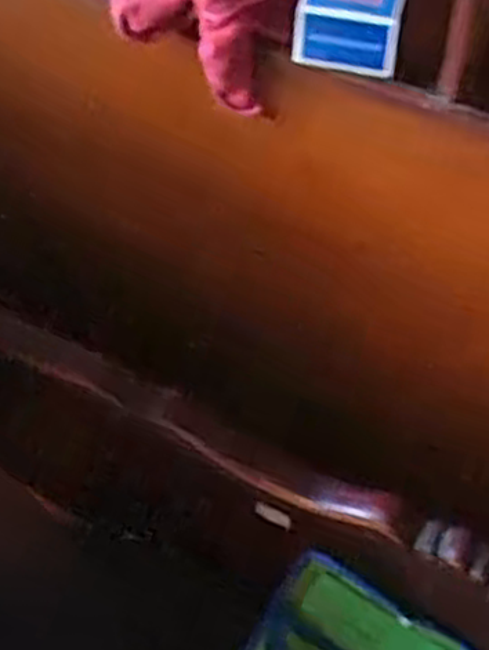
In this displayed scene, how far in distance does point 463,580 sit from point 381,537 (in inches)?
2.38

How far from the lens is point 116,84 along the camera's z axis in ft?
2.31

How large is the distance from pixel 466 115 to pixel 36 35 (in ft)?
1.03

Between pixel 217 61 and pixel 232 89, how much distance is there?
2.6cm

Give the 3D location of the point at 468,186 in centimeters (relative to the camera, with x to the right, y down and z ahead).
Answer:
(15.4, -9.5, 66.1)

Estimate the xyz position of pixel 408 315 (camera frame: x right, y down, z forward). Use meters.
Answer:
(0.128, -0.008, 0.759)

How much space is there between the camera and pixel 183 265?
80.2cm

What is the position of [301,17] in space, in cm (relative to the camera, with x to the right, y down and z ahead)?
(3.7, -19.7, 61.4)

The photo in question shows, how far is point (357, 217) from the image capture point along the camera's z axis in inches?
28.24

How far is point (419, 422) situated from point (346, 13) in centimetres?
35.9

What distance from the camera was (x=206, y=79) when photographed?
0.68m

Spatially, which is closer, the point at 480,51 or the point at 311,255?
the point at 480,51

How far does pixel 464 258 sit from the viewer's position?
70.7 centimetres

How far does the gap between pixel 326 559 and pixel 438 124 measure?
33.5cm

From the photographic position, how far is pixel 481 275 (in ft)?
2.33

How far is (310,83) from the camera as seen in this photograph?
648 millimetres

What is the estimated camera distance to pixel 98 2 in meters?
0.67

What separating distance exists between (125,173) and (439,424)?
12.91 inches

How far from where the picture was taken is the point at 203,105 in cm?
69.6
